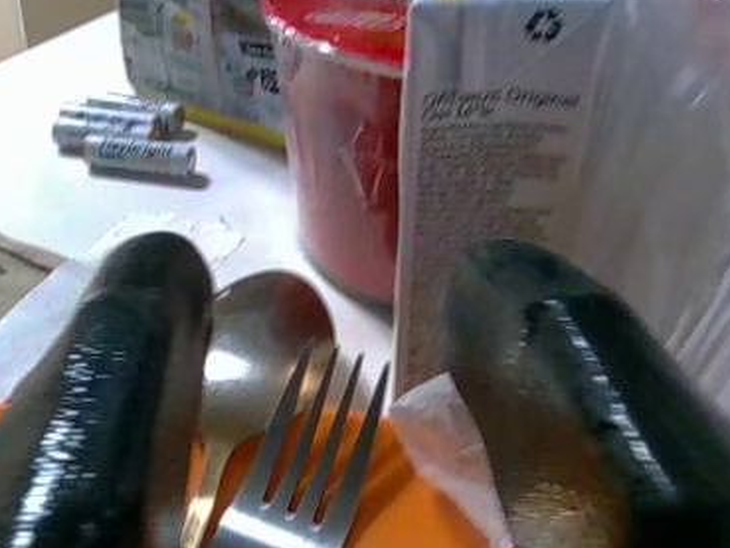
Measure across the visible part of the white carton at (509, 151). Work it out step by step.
Actual size ≈ 3.0 cm
Edges: (402, 147), (582, 155)
Size in pixels = √((582 - 402)² + (155 - 147)²) = 180 px
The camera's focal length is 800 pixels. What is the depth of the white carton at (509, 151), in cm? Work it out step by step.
Distance from the camera = focal length × actual size / size in pixels = 800 × 3.0 / 180 = 13.3 cm
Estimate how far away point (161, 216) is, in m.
0.296
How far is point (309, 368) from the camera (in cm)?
19.8
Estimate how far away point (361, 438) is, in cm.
17.5
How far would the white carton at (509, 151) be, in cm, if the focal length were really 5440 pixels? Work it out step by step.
Distance from the camera = focal length × actual size / size in pixels = 5440 × 3.0 / 180 = 90.7 cm
